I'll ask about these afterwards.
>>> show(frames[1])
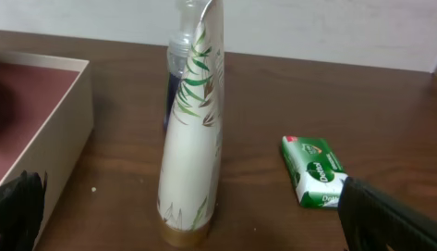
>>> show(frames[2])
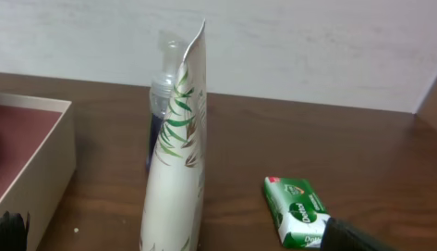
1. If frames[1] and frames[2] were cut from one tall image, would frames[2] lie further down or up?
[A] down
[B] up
[B] up
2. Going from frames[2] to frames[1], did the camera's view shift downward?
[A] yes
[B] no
[A] yes
